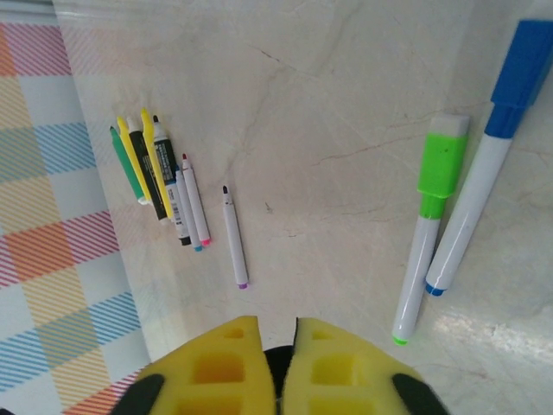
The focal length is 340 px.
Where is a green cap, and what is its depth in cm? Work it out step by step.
Pixel: (446, 138)
Endpoints: (430, 218), (451, 115)
Size in the image = sqrt((451 - 430)**2 + (218 - 115)**2) = 105 px
Real size ~ 4.2 cm
Depth = focal length * real size / size in the image = 340 * 4.2 / 105 = 13.6 cm
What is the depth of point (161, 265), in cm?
47.1
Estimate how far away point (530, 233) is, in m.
0.122
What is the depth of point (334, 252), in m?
0.202
